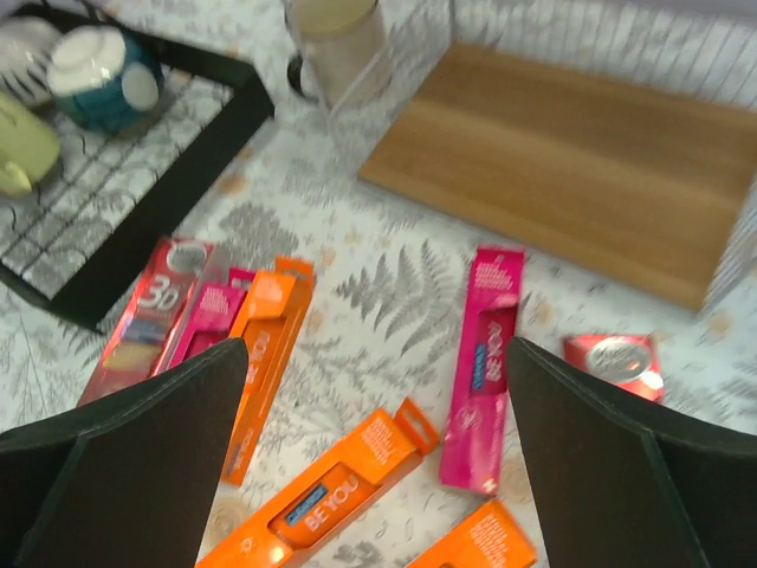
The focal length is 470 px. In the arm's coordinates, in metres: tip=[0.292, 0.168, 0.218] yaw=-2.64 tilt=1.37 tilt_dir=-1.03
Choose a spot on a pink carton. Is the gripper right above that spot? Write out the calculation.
Pink carton: at (471, 454)
Spot straight below the gripper: (433, 449)
Gap right in the image ≈ 0.025 m
Gap up in the image ≈ -0.008 m
Image right, in the arm's axes = (cos(yaw), sin(yaw)) = (cos(-2.64), sin(-2.64)) = (-0.877, -0.481)
Image up, in the arm's axes = (-sin(yaw), cos(yaw)) = (0.481, -0.877)
Move = gap right * image right + gap up * image up = 0.025 * (-0.877, -0.481) + (-0.008) * (0.481, -0.877) = (-0.026, -0.005) m
New position = tip + move = (0.292, 0.168) + (-0.026, -0.005) = (0.266, 0.163) m
Distance to move = sqrt((-0.026)^2 + (-0.005)^2) = 0.026 m
Lined up (within 0.02 m)? 0.026 >= 0.02, so no
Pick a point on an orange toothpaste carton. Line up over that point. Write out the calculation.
Orange toothpaste carton: at (487, 541)
Spot straight below the gripper: (433, 449)
Gap right in the image ≈ 0.030 m
Gap up in the image ≈ -0.055 m
Image right, in the arm's axes = (cos(yaw), sin(yaw)) = (cos(-2.64), sin(-2.64)) = (-0.877, -0.481)
Image up, in the arm's axes = (-sin(yaw), cos(yaw)) = (0.481, -0.877)
Move = gap right * image right + gap up * image up = 0.030 * (-0.877, -0.481) + (-0.055) * (0.481, -0.877) = (-0.053, 0.034) m
New position = tip + move = (0.292, 0.168) + (-0.053, 0.034) = (0.239, 0.202) m
Distance to move = sqrt((-0.053)^2 + 0.034^2) = 0.063 m
Lined up before the move (within 0.02 m)? 0.063 >= 0.02, so no
